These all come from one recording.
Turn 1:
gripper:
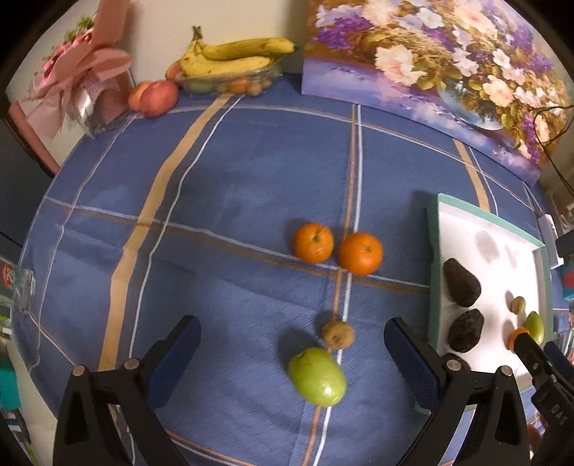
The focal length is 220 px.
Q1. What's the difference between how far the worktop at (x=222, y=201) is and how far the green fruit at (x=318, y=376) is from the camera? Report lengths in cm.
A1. 8.5

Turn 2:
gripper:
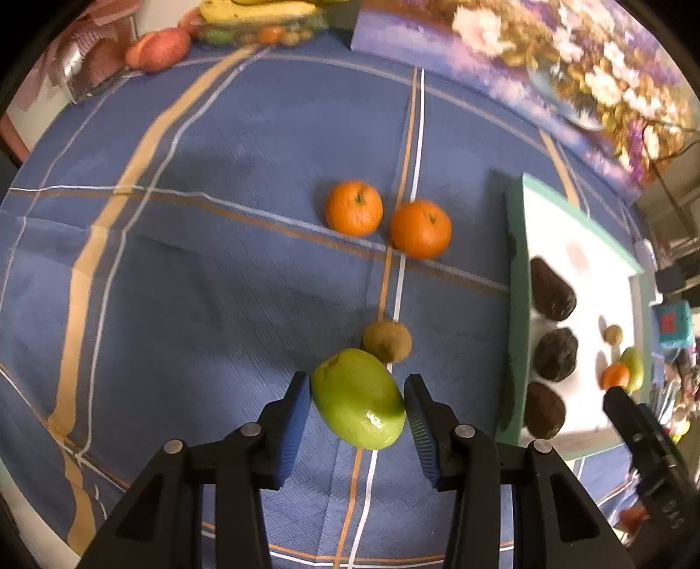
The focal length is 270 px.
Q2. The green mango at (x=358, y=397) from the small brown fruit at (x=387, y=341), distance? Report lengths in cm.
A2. 4.3

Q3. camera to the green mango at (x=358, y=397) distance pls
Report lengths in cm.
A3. 10.3

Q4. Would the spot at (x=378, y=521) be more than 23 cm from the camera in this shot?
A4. Nope.

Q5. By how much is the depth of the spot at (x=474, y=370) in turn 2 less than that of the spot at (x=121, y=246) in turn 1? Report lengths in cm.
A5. 3.9

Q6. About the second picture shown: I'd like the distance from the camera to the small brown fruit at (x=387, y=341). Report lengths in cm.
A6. 13.8

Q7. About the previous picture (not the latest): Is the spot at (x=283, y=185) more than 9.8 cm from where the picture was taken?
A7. Yep.

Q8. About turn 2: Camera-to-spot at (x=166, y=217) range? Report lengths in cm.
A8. 14.5

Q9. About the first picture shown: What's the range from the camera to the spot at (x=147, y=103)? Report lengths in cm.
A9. 25.7

